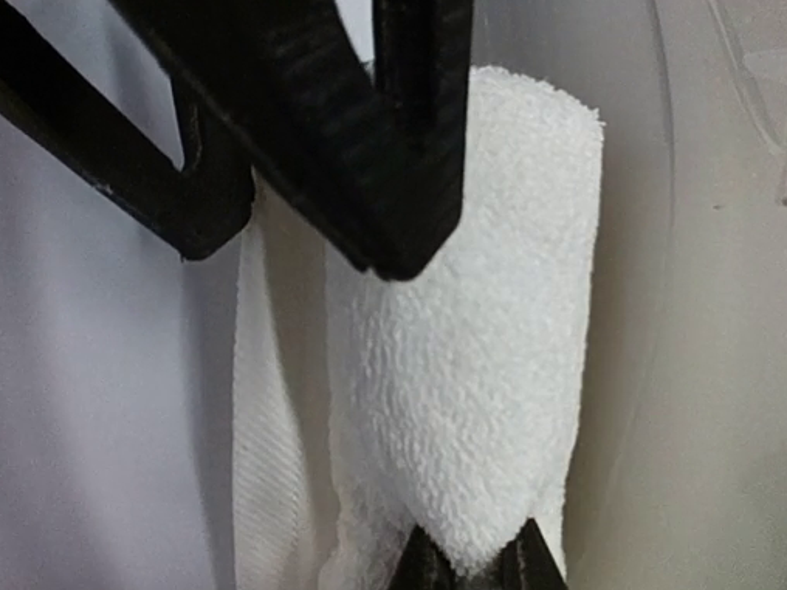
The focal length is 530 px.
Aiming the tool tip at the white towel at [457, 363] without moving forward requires 0.003 m to the left and 0.042 m up.
